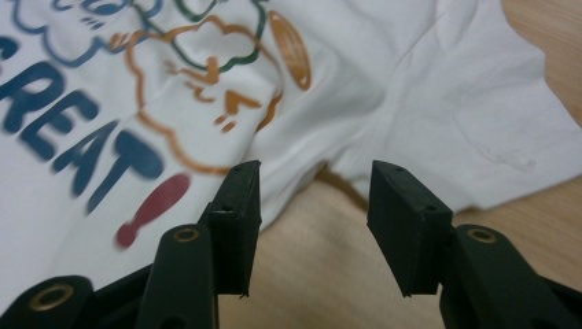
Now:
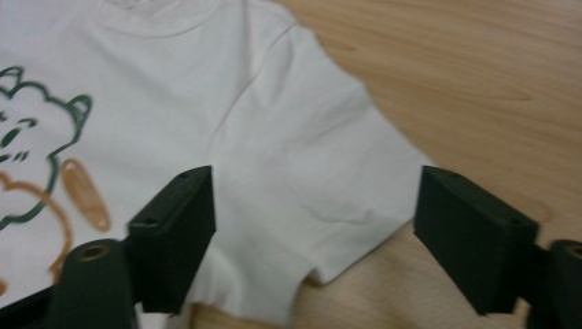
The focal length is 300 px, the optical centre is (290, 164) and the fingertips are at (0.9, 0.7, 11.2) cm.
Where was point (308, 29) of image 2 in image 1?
out of view
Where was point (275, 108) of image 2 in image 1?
[453, 53]
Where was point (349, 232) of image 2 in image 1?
[511, 174]
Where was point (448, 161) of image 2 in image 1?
out of view
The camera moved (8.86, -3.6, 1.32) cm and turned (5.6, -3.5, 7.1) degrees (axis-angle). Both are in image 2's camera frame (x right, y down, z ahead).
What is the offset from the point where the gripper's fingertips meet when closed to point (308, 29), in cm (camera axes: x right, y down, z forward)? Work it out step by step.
In image 1: out of view, so can't triangulate
Depth ~ 19.3 cm
Right of the camera = (x - centre x) * depth / focal length = (308 - 290) * 19.3 / 300 = 1.2 cm
Down from the camera = (y - centre y) * depth / focal length = (29 - 164) * 19.3 / 300 = -8.7 cm
Offset = (right, down, depth) - fingertips = (1.2, -8.7, 19.3) - (0.9, 0.7, 11.2) = (0.3, -9.4, 8.1) cm
Between the fingers? no
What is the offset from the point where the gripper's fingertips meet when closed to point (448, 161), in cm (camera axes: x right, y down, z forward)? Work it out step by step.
In image 1: out of view, so can't triangulate
Depth ~ 14.5 cm
Right of the camera = (x - centre x) * depth / focal length = (448 - 290) * 14.5 / 300 = 7.6 cm
Down from the camera = (y - centre y) * depth / focal length = (161 - 164) * 14.5 / 300 = -0.1 cm
Offset = (right, down, depth) - fingertips = (7.6, -0.1, 14.5) - (0.9, 0.7, 11.2) = (6.7, -0.8, 3.3) cm
Between the fingers? no
